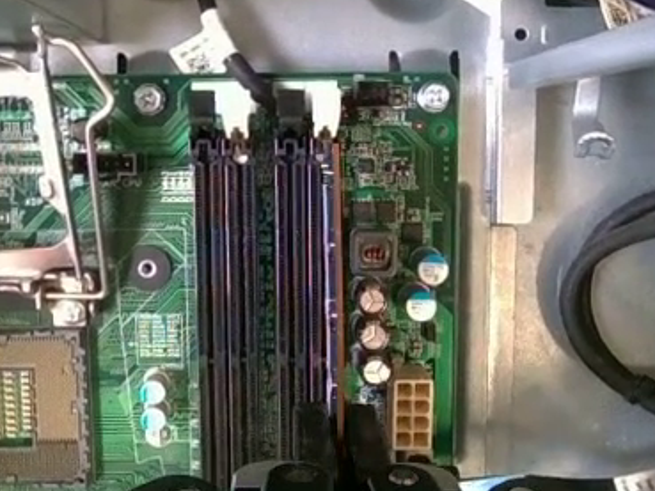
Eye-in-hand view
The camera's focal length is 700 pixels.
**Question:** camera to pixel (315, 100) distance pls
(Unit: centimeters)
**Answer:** 16.1 cm

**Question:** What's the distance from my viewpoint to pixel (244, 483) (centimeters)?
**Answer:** 11.8 cm

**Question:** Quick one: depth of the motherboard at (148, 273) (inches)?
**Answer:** 7.1 in

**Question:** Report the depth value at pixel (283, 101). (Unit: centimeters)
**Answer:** 16.0 cm

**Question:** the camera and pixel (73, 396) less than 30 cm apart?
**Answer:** Yep

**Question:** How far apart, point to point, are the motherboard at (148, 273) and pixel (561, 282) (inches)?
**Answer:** 4.5 in

